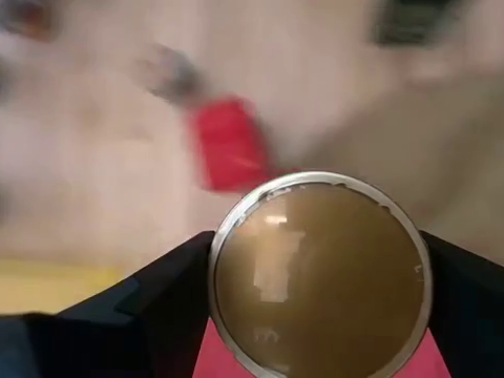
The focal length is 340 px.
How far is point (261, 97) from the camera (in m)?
0.321
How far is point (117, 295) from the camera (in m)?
0.066
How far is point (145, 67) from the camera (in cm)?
27.2
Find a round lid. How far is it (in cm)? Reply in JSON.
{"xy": [320, 271], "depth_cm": 8.6}
